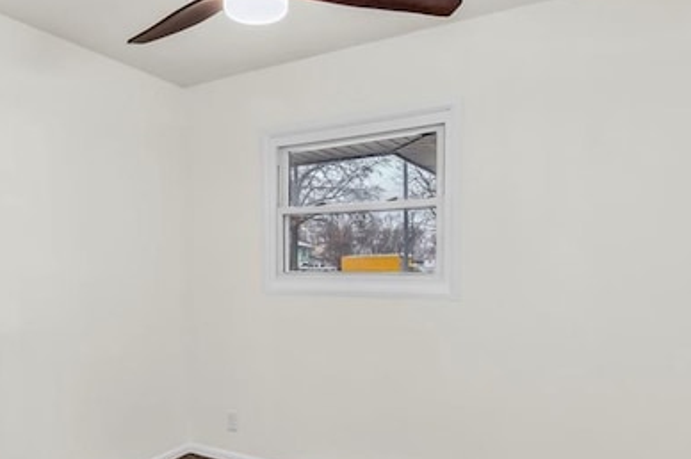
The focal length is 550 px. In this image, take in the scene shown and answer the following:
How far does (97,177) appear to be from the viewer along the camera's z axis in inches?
116

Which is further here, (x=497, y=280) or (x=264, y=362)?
(x=264, y=362)

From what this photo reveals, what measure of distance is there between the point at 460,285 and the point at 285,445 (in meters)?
1.43

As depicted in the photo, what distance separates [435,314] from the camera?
2.90 m

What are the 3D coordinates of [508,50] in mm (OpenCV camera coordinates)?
(748, -838, 2806)

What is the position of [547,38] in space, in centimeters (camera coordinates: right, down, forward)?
(90, -86, 273)

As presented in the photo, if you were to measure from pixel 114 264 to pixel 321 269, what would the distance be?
122cm

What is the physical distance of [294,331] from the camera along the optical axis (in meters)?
3.26

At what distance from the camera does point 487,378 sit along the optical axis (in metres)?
2.77

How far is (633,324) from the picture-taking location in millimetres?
2519

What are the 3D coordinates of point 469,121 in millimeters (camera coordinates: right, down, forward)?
(589, -523, 2875)

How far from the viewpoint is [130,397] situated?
312cm

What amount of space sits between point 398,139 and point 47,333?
7.03 ft

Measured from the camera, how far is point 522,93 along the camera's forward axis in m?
2.77

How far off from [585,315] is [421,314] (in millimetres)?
738

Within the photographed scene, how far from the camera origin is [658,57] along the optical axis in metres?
2.53

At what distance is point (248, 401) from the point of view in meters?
3.37

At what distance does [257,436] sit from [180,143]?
1.97m

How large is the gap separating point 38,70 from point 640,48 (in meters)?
2.76

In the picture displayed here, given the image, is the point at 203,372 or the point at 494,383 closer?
the point at 494,383
